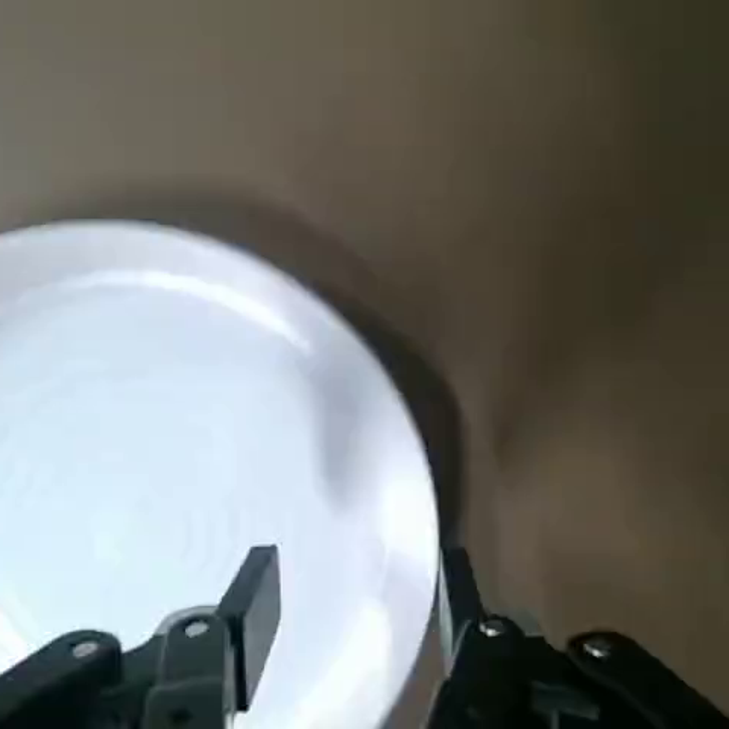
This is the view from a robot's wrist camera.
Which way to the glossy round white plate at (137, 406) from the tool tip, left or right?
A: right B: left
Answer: B
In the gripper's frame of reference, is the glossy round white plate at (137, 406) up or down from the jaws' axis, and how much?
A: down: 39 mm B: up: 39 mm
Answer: B
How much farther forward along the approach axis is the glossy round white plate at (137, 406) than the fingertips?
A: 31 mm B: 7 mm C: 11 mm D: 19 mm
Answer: A
